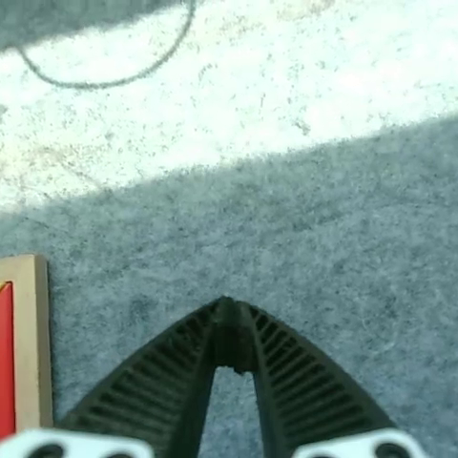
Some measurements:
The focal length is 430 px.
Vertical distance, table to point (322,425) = 81 mm.
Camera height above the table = 171 mm.
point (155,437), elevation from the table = 87 mm.
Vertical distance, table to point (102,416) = 84 mm.
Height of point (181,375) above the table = 72 mm.
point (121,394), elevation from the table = 79 mm.
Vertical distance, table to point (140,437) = 87 mm.
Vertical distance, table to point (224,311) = 50 mm.
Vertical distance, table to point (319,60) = 0 mm.
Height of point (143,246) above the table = 0 mm.
